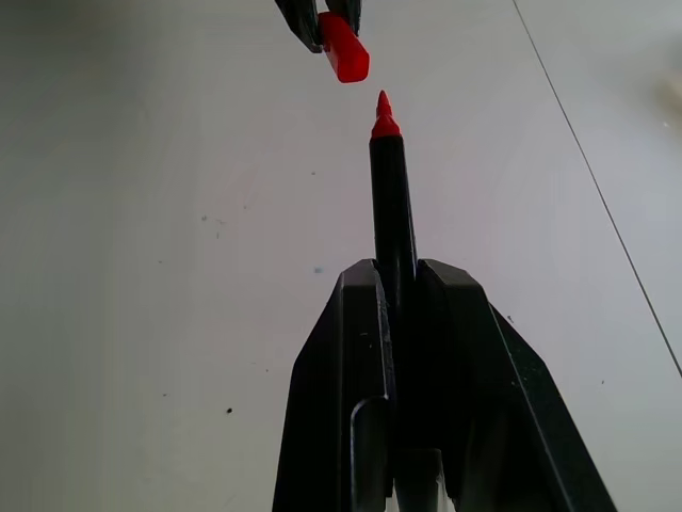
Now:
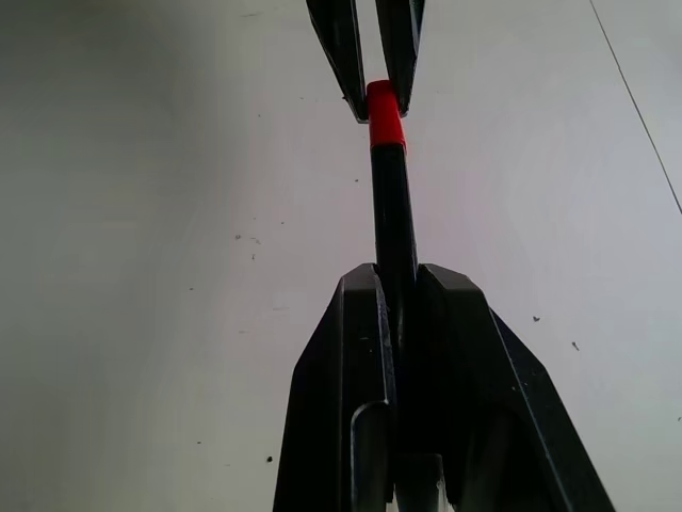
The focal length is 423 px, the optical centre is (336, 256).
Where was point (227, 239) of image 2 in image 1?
[183, 221]
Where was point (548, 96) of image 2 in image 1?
[474, 106]
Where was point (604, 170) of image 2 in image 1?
[524, 168]
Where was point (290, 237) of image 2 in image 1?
[240, 220]
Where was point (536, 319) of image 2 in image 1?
hidden
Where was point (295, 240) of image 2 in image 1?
[245, 223]
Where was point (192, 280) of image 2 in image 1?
[150, 254]
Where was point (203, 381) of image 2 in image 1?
[159, 339]
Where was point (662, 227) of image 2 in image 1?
[574, 217]
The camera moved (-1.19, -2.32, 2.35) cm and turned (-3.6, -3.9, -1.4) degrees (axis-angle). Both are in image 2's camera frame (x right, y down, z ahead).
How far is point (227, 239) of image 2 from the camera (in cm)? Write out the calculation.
In image 1: (183, 221)
Lens distortion: small
Without the rotation = (183, 221) rotated by (3.6, 3.9, 1.4) degrees = (215, 192)
Disparity in y = 192 - 239 = -47 px
Pixels from centre = 192 - 256 = -64 px
Depth = (focal length · move down - pixels from centre · move ahead) / disparity = (423 · (-2.32) - (-64) · 2.35) / (-47) = (-981.36 - (-150.4)) / (-47) = -830.96 / (-47) = 17.7 cm
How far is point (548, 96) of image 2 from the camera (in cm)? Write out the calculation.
In image 1: (474, 106)
Lens distortion: small
Without the rotation = (474, 106) rotated by (3.6, 3.9, 1.4) degrees = (515, 75)
Disparity in x = 515 - 548 = -33 px
Pixels from centre = 515 - 336 = 179 px
Depth = (focal length · move right - pixels from centre · move ahead) / disparity = (423 · (-1.19) - 179 · 2.35) / (-33) = (-503.37 - 420.65) / (-33) = -924.02 / (-33) = 28.0 cm
